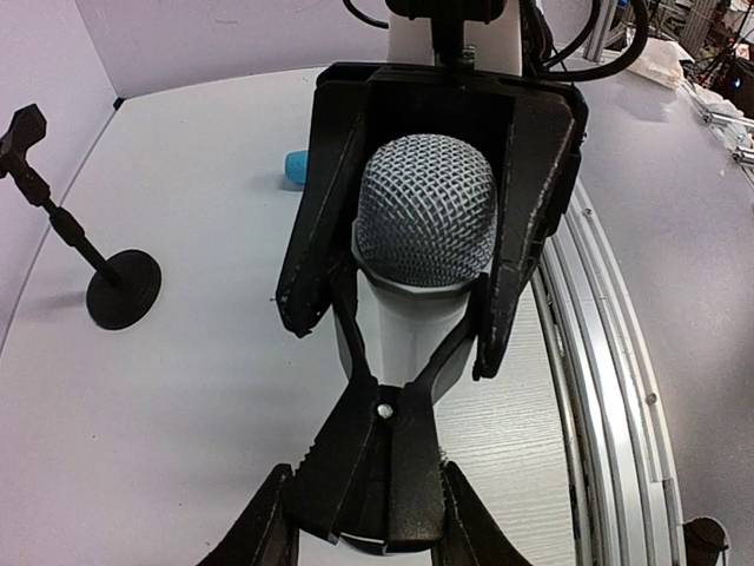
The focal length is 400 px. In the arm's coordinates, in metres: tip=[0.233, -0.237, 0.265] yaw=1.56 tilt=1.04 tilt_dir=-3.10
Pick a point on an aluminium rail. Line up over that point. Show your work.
Aluminium rail: pixel (614, 389)
Where the gripper would land: (365, 483)
Error right in the image: about 0.227 m
Error up in the image: about 0.089 m
Image right, in the arm's axes = (cos(yaw), sin(yaw)) = (cos(1.56), sin(1.56)) = (0.011, 1.000)
Image up, in the arm's axes = (-sin(yaw), cos(yaw)) = (-1.000, 0.011)
Move = error right * image right + error up * image up = 0.227 * (0.011, 1.000) + 0.089 * (-1.000, 0.011) = (-0.087, 0.228) m
Target = tip + move = (0.233, -0.237) + (-0.087, 0.228) = (0.146, -0.009) m
Length of the move = sqrt((-0.087)^2 + 0.228^2) = 0.244 m
Already lined up (within 0.02 m)? 0.244 >= 0.02, so no
